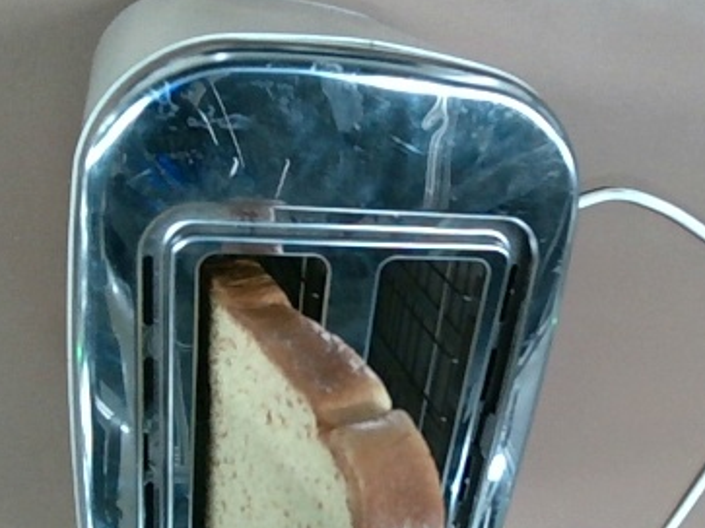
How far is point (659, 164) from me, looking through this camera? 17.8 inches
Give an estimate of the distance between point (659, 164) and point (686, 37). 2.9 inches
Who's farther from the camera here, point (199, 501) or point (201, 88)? point (199, 501)
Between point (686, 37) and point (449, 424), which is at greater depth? point (686, 37)
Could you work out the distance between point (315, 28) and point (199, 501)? 6.6 inches
